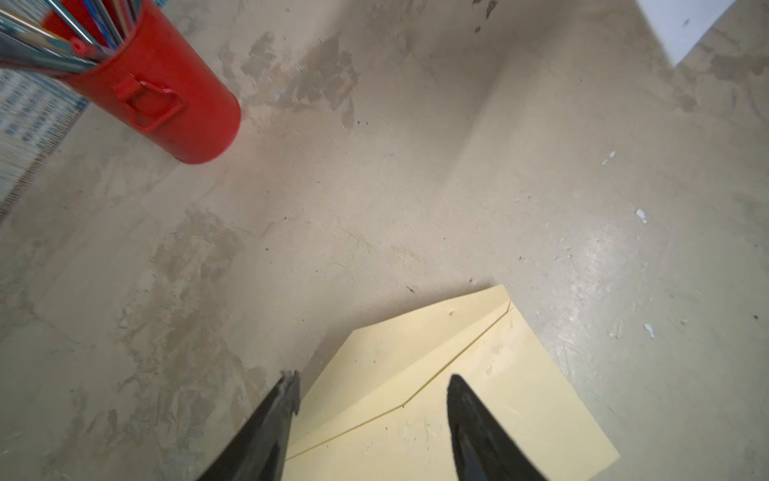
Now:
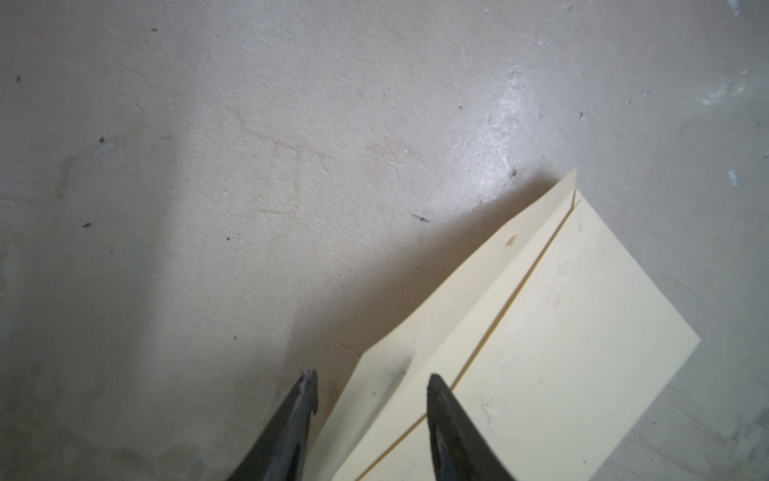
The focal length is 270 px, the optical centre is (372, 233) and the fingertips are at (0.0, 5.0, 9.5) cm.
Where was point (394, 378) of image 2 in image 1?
[370, 361]
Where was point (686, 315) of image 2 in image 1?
[605, 429]
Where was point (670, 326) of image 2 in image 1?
[586, 431]
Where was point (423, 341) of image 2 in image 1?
[387, 346]
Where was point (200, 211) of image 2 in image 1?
[309, 255]
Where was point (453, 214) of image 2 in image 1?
[429, 292]
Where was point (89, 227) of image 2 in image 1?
[267, 250]
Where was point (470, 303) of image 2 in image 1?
[426, 345]
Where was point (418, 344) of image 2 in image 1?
[383, 345]
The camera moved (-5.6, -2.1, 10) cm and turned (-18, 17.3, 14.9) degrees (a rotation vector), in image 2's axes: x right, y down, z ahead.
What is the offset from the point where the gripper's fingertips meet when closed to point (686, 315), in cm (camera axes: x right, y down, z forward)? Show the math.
Match in image 1: (605, 429)
Lens distortion: small
With the camera's turn undone = (605, 429) rotated by (18, -17.3, -14.9) degrees = (493, 262)
Parallax in x = 493 - 686 = -193 px
Pixels from centre = 493 - 372 = 121 px
Depth = (focal length × move right - pixels from centre × move ahead) / parallax = (270 × (-5.6) - 121 × 10) / (-193) = (-1512 - 1210) / (-193) = -2722 / (-193) = 14.1 cm
Right of the camera ≈ 16.5 cm
Down from the camera ≈ 4.1 cm
From the fingertips = (right, down, depth) - fingertips = (16.5, 4.1, 14.1) - (0.0, 5.0, 9.5) = (16.5, -0.9, 4.6) cm
Between the fingers? no
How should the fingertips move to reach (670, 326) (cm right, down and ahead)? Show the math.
Match in image 1: (586, 431)
Lens distortion: small
With the camera's turn undone = (586, 431) rotated by (18, -17.3, -14.9) degrees = (482, 268)
Parallax in x = 482 - 670 = -188 px
Pixels from centre = 482 - 372 = 110 px
Depth = (focal length × move right - pixels from centre × move ahead) / parallax = (270 × (-5.6) - 110 × 10) / (-188) = (-1512 - 1100) / (-188) = -2612 / (-188) = 13.9 cm
Right of the camera ≈ 15.4 cm
Down from the camera ≈ 4.5 cm
From the fingertips = (right, down, depth) - fingertips = (15.4, 4.5, 13.9) - (0.0, 5.0, 9.5) = (15.4, -0.5, 4.4) cm
Between the fingers? no
